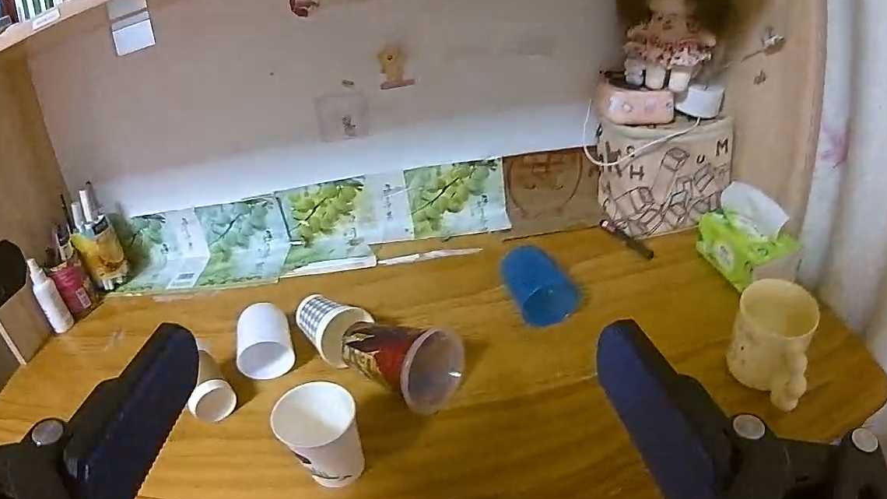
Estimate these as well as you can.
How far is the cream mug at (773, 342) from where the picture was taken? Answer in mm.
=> 320 millimetres
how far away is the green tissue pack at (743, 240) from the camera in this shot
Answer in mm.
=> 474 millimetres
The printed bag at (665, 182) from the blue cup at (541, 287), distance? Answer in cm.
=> 26 centimetres
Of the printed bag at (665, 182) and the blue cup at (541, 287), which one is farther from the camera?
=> the printed bag
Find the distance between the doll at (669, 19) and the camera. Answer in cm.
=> 56 centimetres
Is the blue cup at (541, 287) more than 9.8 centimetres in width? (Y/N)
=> N
